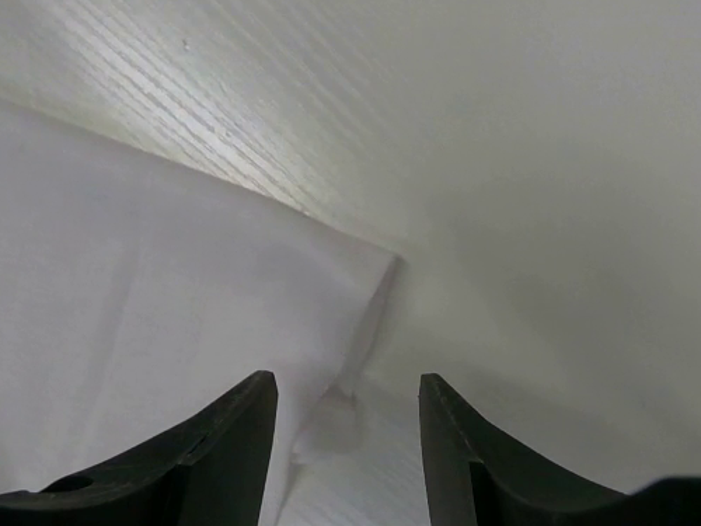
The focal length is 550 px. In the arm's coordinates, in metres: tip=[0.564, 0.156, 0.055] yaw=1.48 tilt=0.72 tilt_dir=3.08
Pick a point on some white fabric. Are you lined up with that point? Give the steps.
White fabric: pixel (100, 286)
Where the gripper would land if lowered vertically: (352, 357)
Error right in the image ≈ -0.083 m
Error up in the image ≈ 0.023 m
Image right, in the arm's axes = (cos(yaw), sin(yaw)) = (cos(1.48), sin(1.48)) = (0.091, 0.996)
Image up, in the arm's axes = (-sin(yaw), cos(yaw)) = (-0.996, 0.091)
Move = error right · image right + error up · image up = -0.083 · (0.091, 0.996) + 0.023 · (-0.996, 0.091) = (-0.030, -0.081) m
New position = tip + move = (0.564, 0.156) + (-0.030, -0.081) = (0.534, 0.075) m
Length of the move = √((-0.030)² + (-0.081)²) = 0.086 m
Lined up (within 0.02 m)? 0.086 ≥ 0.02, so no
